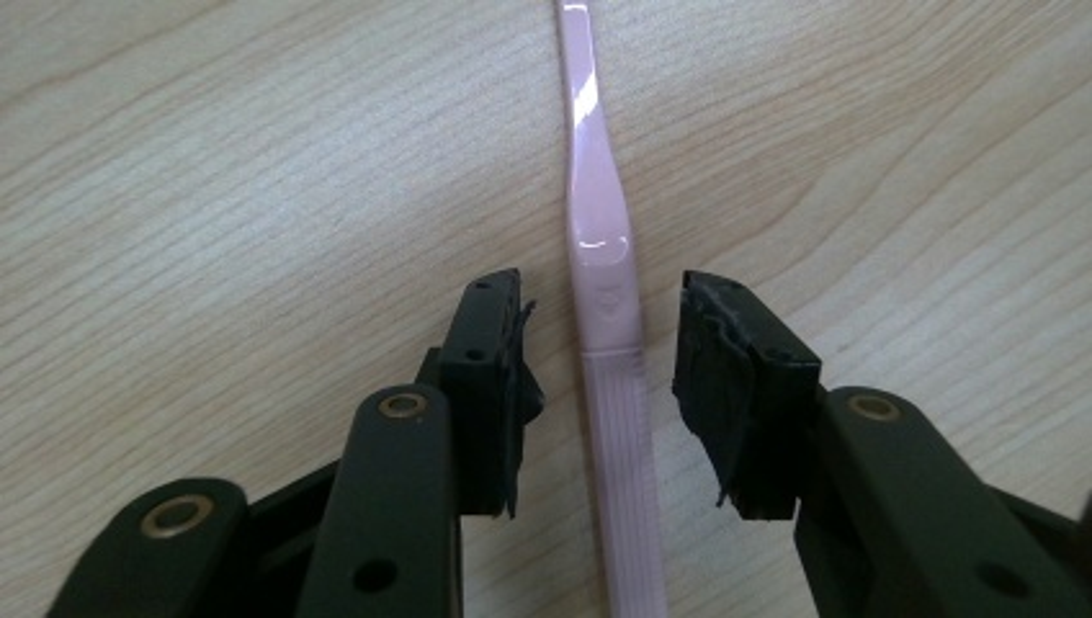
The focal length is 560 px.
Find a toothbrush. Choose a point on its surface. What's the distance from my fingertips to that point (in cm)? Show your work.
Where the fingertips would meet: at (596, 319), depth ≈ 11.2 cm
Toothbrush: at (601, 238), depth ≈ 10.9 cm
Forward = object depth - fingertip depth = 10.9 - 11.2 = -0.3 cm
Right of the fingertips ≈ 0.1 cm
Down from the fingertips ≈ -1.6 cm
Straight-line distance = √(forward² + right² + down²) = √((-0.3)² + 0.1² + (-1.6)²) = 1.6 cm
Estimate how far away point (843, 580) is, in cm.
6.5
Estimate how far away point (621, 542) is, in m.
0.118
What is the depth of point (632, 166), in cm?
11.0
